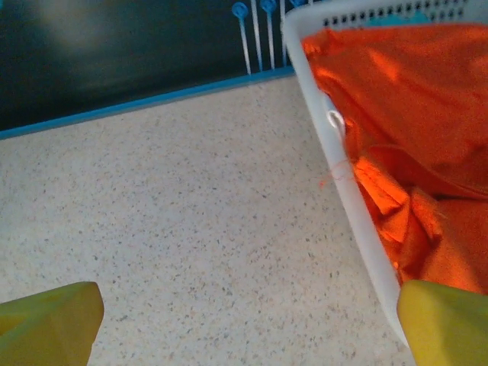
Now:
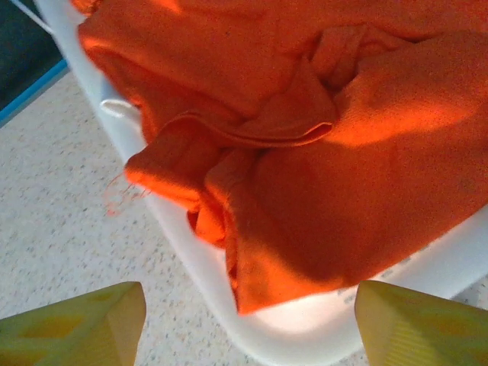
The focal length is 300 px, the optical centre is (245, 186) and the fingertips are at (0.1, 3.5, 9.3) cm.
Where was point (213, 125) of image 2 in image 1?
[419, 160]
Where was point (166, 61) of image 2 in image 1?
[377, 107]
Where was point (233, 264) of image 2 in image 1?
[409, 263]
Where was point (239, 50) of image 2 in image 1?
[434, 124]
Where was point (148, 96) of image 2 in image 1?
[358, 123]
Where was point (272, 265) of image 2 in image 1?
[463, 273]
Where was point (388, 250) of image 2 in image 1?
out of view
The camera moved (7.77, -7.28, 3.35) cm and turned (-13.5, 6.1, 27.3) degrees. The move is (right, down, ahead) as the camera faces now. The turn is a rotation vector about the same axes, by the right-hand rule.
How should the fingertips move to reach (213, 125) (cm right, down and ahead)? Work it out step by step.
In image 1: (419, 160)
Lens distortion: small
With the camera's turn undone = (419, 160) rotated by (13.5, -6.1, -27.3) degrees = (343, 18)
Shift in x = 343 − 213 = 130 px
Pixels from centre = 343 − 245 = 98 px
Depth = (focal length × move right − pixels from centre × move ahead) ÷ shift = (300 × 7.77 − 98 × 3.35) ÷ 130 = (2331 − 328.3) ÷ 130 = 2002.7 ÷ 130 = 15.4 cm
Right of the camera = (x − centre x) × depth ÷ focal length = (213 − 245) × 15.4 ÷ 300 = -1.6 cm
Down from the camera = (y − centre y) × depth ÷ focal length = (125 − 186) × 15.4 ÷ 300 = -3.1 cm
Offset = (right, down, depth) − fingertips = (-1.6, -3.1, 15.4) − (0.1, 3.5, 9.3) = (-1.7, -6.6, 6.1) cm
Is that point where the fingertips would close? no
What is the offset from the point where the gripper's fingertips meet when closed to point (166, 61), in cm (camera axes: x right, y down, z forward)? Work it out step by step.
In image 1: (377, 107)
Lens distortion: small
With the camera's turn undone = (377, 107) rotated by (13.5, -6.1, -27.3) degrees = (283, -19)
Shift in x = 283 − 166 = 117 px
Pixels from centre = 283 − 245 = 38 px
Depth = (focal length × move right − pixels from centre × move ahead) ÷ shift = (300 × 7.77 − 38 × 3.35) ÷ 117 = (2331 − 127.3) ÷ 117 = 2203.7 ÷ 117 = 18.8 cm
Right of the camera = (x − centre x) × depth ÷ focal length = (166 − 245) × 18.8 ÷ 300 = -5.0 cm
Down from the camera = (y − centre y) × depth ÷ focal length = (61 − 186) × 18.8 ÷ 300 = -7.8 cm
Offset = (right, down, depth) − fingertips = (-5.0, -7.8, 18.8) − (0.1, 3.5, 9.3) = (-5.1, -11.3, 9.5) cm
Is that point where the fingertips would close? no
